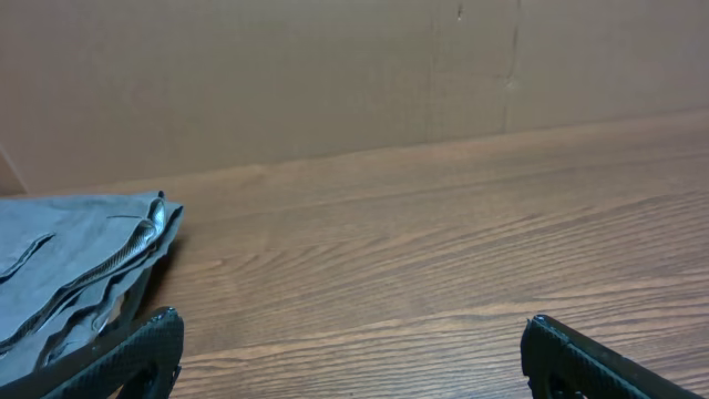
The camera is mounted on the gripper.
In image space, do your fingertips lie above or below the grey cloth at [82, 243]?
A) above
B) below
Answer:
B) below
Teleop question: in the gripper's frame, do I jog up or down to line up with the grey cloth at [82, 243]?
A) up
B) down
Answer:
B) down
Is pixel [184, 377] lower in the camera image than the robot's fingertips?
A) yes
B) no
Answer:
A) yes
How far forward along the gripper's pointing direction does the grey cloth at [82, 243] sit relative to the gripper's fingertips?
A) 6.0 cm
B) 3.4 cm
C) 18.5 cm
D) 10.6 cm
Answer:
C) 18.5 cm
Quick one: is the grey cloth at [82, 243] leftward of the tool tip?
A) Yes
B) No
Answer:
A) Yes
